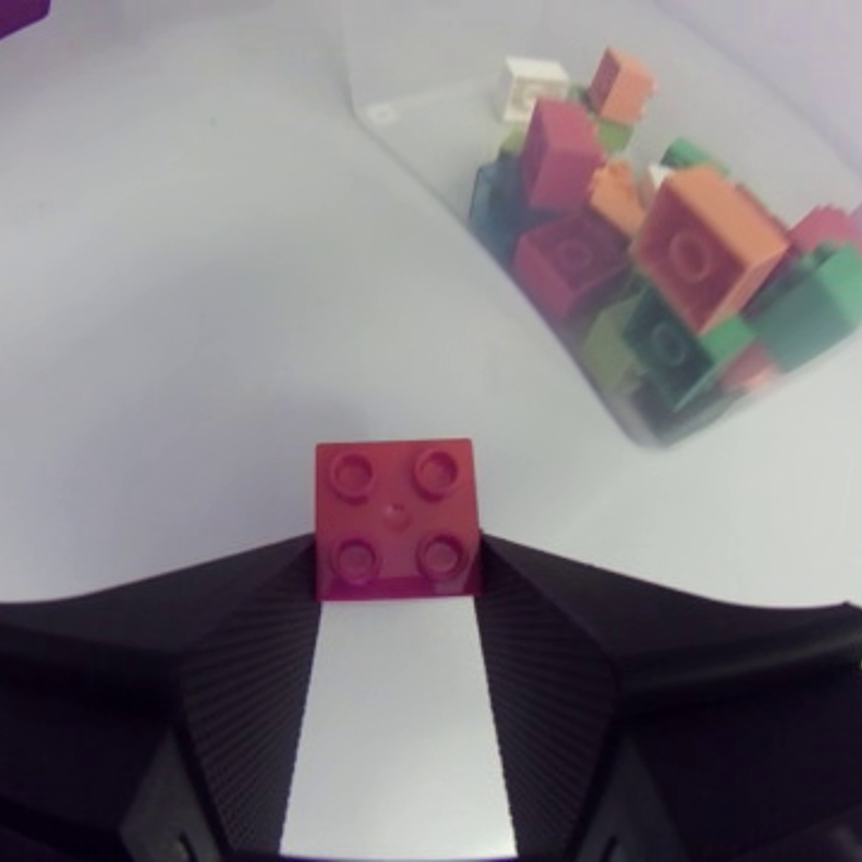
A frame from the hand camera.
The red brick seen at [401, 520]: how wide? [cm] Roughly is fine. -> Approx. 3 cm
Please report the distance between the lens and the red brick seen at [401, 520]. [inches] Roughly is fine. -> Approx. 4 in
